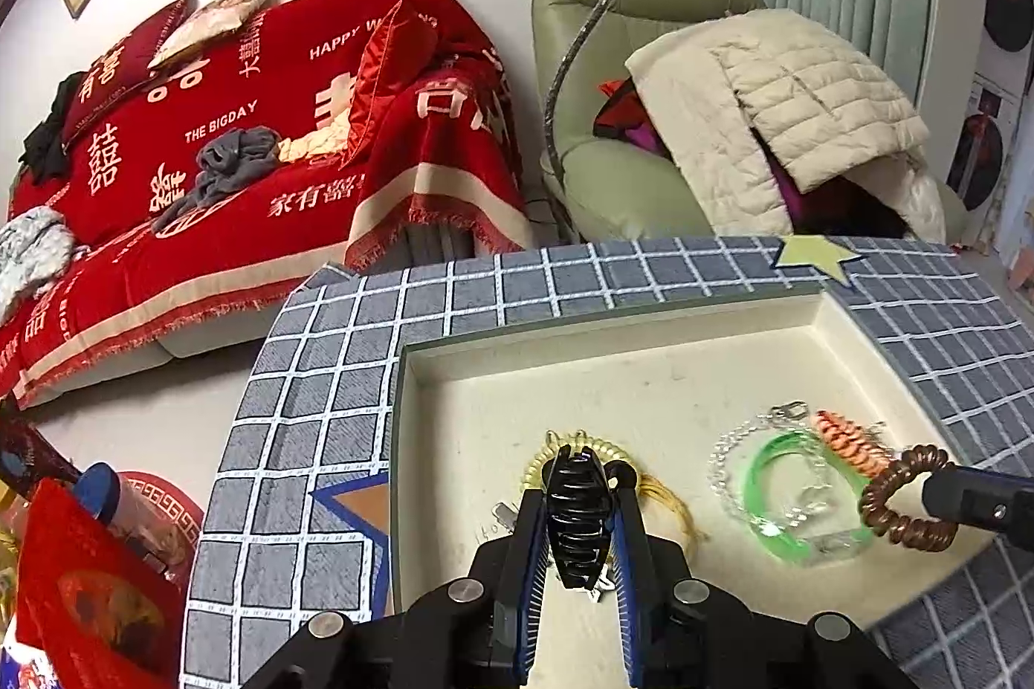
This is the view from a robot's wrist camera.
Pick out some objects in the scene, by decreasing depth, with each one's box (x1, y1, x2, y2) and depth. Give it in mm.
- gray cloth: [153, 126, 279, 233], 837 mm
- cream puffer jacket: [627, 10, 944, 242], 492 mm
- yellow coiled hair tie: [522, 430, 708, 563], 219 mm
- clear beaded bracelet: [708, 401, 835, 537], 214 mm
- green bracelet: [742, 433, 873, 565], 186 mm

